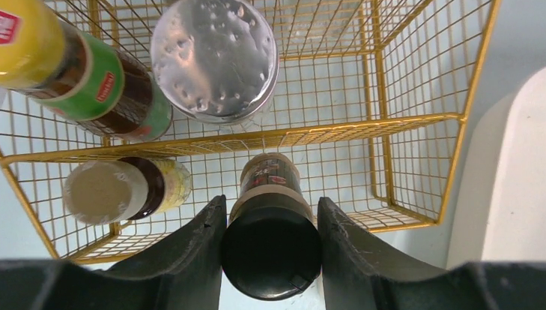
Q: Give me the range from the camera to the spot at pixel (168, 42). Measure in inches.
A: 5.6 in
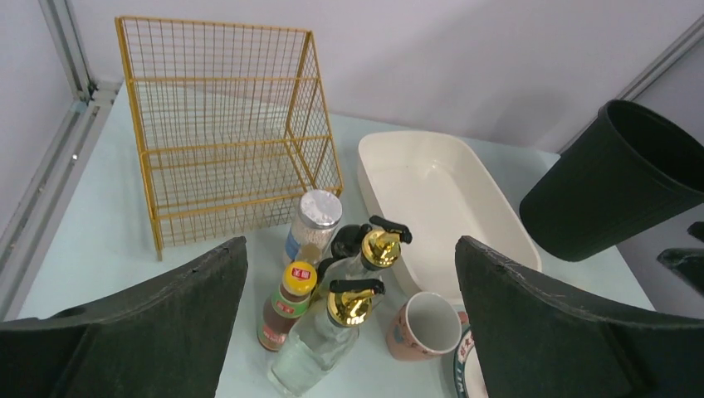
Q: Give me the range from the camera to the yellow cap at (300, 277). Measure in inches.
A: 13.9 in
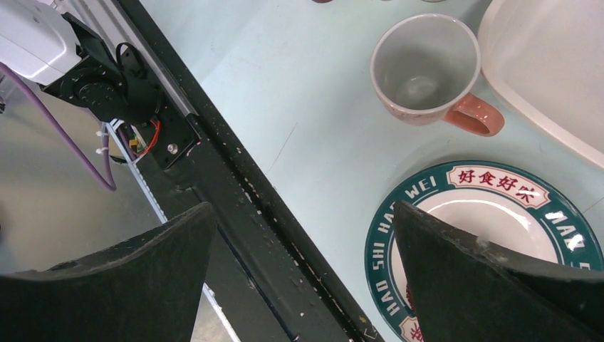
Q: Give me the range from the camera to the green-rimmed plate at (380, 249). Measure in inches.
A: 12.6 in
